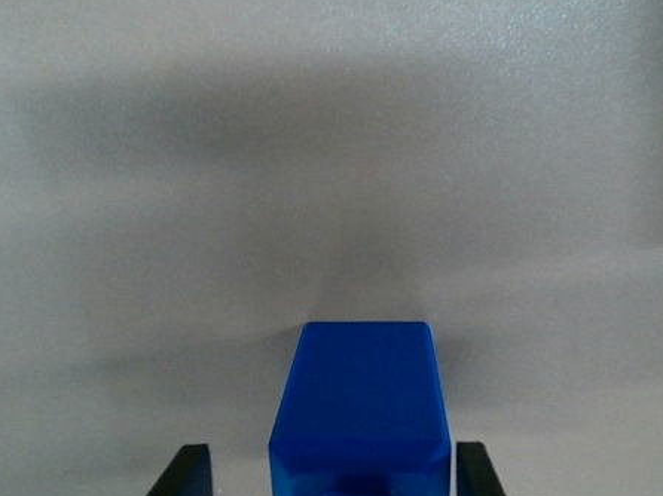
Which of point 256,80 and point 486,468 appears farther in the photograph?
point 256,80

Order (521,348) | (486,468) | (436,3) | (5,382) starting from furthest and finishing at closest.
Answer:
(5,382), (521,348), (436,3), (486,468)

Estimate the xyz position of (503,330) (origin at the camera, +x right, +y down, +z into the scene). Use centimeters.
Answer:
(5.9, 2.9, 19.4)

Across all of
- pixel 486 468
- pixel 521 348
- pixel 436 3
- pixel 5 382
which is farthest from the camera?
pixel 5 382

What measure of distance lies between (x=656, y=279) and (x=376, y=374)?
0.102 meters

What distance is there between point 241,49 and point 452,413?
143 mm

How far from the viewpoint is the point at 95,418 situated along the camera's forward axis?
216mm

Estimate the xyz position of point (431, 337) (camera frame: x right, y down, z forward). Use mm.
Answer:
(33, 30, 188)

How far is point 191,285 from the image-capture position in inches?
7.85

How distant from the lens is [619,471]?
20.5 centimetres

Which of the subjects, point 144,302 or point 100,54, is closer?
point 100,54

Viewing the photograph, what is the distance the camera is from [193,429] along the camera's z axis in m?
0.215

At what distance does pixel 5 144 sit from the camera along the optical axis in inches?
7.56

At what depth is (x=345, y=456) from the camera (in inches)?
5.18

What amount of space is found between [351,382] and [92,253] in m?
0.102

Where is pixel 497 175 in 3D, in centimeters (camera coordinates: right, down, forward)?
(5.3, -2.3, 18.1)

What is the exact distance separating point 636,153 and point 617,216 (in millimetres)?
21

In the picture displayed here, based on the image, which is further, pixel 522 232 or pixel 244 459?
pixel 244 459

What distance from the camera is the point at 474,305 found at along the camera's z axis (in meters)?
0.192

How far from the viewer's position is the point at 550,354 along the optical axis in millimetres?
195

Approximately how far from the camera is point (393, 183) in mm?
184

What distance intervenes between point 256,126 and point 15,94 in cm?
7.7

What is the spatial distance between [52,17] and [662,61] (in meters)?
0.186
